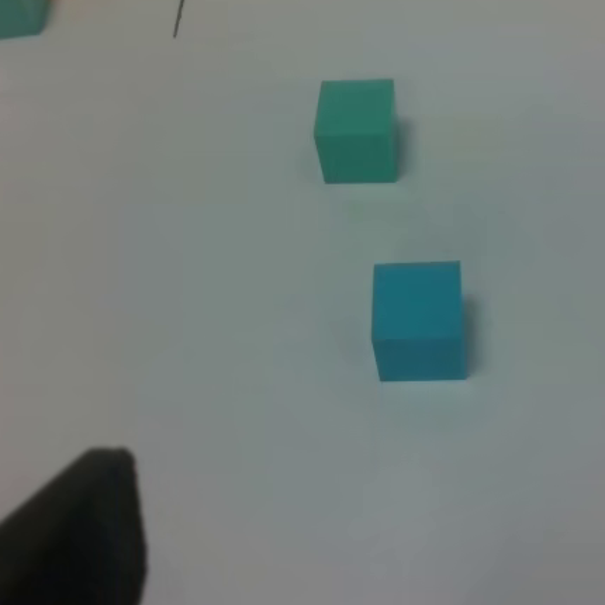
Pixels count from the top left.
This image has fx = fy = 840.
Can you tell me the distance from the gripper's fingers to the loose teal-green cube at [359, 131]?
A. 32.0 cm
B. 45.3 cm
A

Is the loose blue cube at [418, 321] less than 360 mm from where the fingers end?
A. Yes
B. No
A

